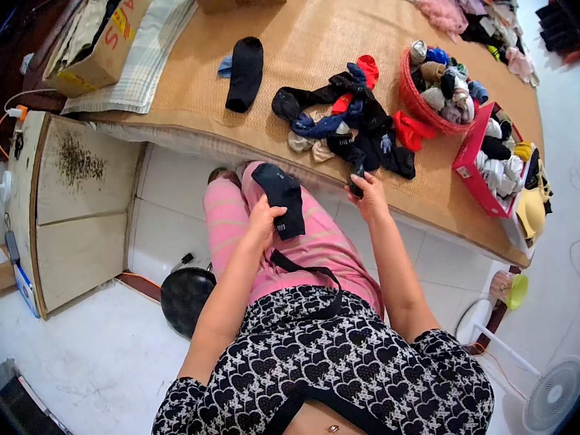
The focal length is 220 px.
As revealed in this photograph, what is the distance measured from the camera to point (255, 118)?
520 mm

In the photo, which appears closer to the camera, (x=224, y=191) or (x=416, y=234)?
(x=224, y=191)

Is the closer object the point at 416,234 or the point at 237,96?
the point at 237,96

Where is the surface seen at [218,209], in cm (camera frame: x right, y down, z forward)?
(-18.0, -1.9, 54.5)

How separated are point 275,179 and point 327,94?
26.4 cm

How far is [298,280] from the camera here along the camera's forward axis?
0.422 metres

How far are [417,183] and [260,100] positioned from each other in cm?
47.4

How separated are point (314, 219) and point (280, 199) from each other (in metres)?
0.088

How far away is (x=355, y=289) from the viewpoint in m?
0.431

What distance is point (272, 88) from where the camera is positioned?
51.6cm

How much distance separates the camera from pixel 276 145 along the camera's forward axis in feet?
1.735

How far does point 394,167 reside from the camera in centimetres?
52.3

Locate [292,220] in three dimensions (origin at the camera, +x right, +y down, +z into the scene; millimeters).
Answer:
(4, 7, 462)

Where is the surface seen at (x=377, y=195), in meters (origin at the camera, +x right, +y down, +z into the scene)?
(0.183, -0.045, 0.440)

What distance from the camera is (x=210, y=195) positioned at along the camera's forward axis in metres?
0.553

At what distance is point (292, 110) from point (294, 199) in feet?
0.727

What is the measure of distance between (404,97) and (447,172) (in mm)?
251

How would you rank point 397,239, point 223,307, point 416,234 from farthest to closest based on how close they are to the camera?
point 416,234 > point 397,239 > point 223,307

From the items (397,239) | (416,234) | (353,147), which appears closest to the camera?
(397,239)

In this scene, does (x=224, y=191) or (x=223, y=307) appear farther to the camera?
(x=224, y=191)

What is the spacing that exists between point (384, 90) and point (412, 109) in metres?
0.099

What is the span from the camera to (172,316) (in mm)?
738

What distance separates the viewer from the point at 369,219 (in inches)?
17.72
